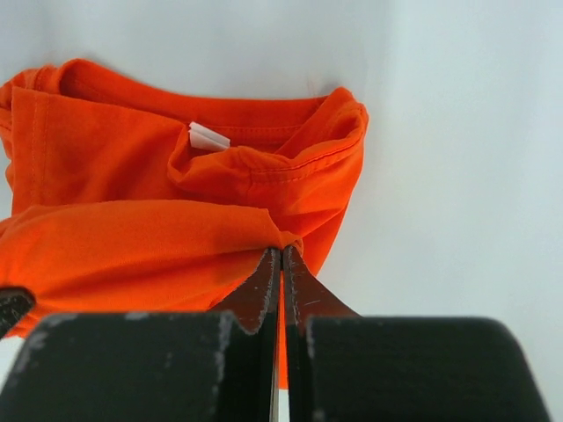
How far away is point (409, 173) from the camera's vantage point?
25.5 centimetres

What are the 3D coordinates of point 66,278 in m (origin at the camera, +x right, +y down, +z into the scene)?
(-0.106, 0.034, 0.167)

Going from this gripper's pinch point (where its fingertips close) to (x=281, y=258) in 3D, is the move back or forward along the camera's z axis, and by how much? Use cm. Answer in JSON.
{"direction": "back", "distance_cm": 2.3}

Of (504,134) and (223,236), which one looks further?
(504,134)

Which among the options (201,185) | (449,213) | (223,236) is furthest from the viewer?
(449,213)

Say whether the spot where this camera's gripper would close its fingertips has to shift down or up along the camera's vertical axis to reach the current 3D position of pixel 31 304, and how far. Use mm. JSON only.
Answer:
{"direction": "down", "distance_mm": 32}

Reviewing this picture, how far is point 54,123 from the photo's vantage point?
0.228 m

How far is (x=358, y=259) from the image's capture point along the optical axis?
0.885 ft

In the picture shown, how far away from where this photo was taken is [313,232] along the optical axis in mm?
252

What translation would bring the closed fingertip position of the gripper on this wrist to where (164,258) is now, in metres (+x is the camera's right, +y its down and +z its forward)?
(-0.055, 0.007, 0.014)

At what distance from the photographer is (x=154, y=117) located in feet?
0.804

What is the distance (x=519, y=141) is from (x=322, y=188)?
0.156 metres

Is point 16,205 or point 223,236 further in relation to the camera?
point 16,205

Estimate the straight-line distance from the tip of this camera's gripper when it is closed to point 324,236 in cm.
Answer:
11.1

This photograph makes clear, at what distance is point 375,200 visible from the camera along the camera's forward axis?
0.260 metres

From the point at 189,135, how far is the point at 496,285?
266mm

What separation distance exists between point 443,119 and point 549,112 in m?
0.077

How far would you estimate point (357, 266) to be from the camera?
271 millimetres

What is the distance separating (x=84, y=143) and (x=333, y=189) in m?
0.176

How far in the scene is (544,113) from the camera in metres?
0.245

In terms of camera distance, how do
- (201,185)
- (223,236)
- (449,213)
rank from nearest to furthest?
(223,236) → (201,185) → (449,213)

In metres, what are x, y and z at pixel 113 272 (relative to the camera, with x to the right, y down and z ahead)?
(-0.084, 0.031, 0.169)

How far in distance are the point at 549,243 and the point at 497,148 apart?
89 mm

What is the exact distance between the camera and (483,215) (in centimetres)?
26.1

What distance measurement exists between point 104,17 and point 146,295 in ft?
0.646

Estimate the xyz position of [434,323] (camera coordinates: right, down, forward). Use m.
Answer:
(0.015, 0.011, 0.033)

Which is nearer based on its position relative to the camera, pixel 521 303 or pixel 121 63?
pixel 121 63
